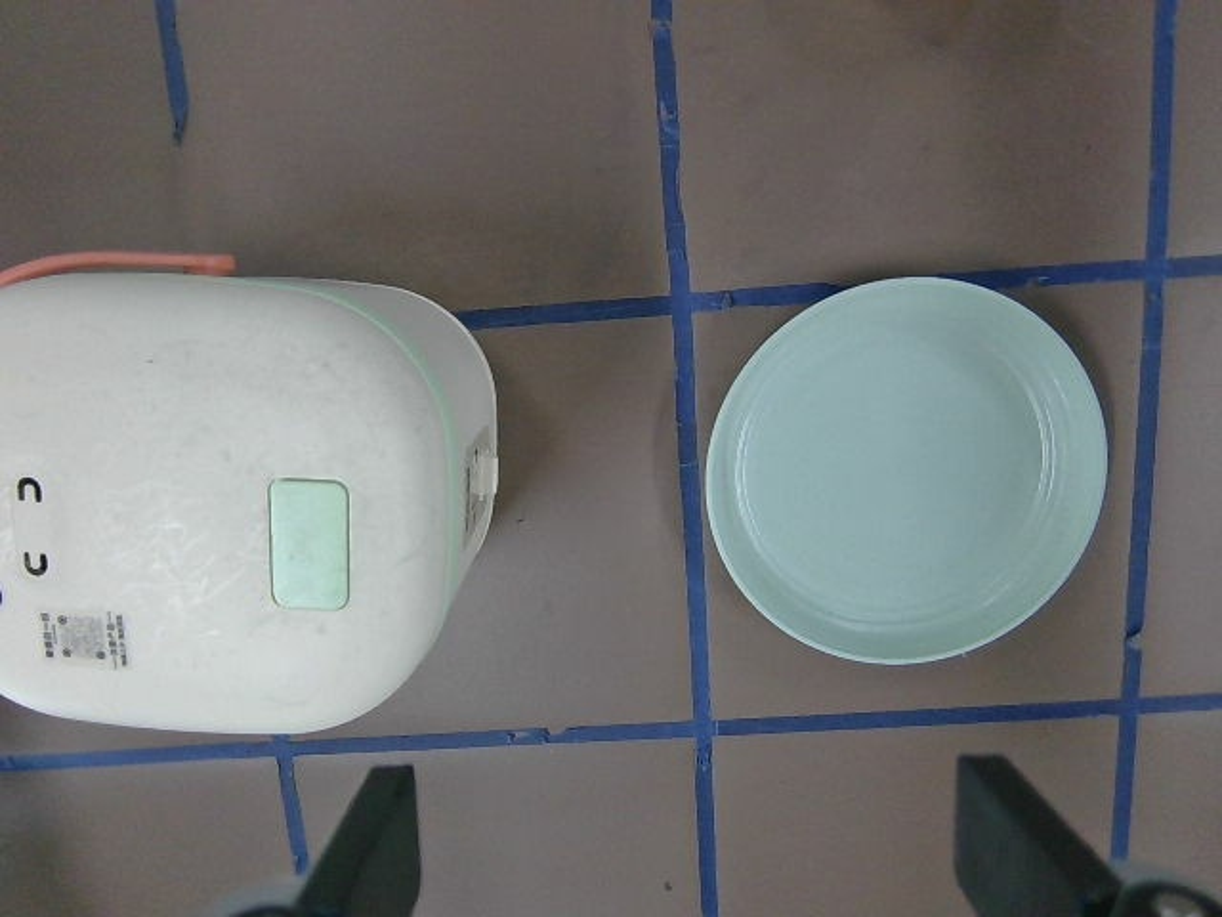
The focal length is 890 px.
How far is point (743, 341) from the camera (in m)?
0.46
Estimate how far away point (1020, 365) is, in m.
0.45
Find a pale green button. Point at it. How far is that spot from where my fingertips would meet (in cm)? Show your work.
Where the fingertips would meet: pixel (680, 778), depth ≈ 16.0 cm
Pale green button: pixel (308, 507), depth ≈ 29.2 cm
Ahead = object depth - fingertip depth = 29.2 - 16.0 = 13.2 cm
Right of the fingertips ≈ -11.2 cm
Down from the fingertips ≈ -4.2 cm
Straight-line distance = sqrt(ahead^2 + right^2 + down^2) = sqrt(13.2^2 + (-11.2)^2 + (-4.2)^2) = 17.8 cm
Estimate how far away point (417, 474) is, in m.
0.30
